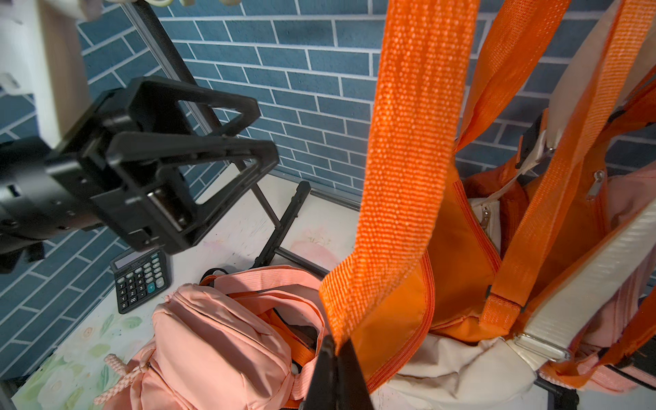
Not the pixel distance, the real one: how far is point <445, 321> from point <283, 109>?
51.4 centimetres.

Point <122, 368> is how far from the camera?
37.2 centimetres.

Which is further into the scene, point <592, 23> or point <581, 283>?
Point <592, 23>.

